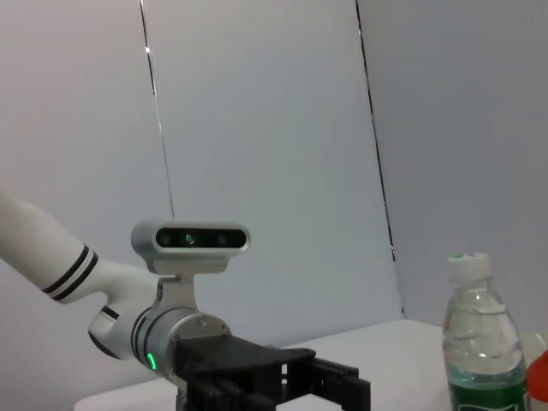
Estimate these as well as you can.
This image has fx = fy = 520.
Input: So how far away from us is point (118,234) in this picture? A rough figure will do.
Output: 85 centimeters
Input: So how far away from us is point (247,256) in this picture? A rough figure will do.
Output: 92 centimeters
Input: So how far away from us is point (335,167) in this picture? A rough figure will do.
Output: 97 centimeters
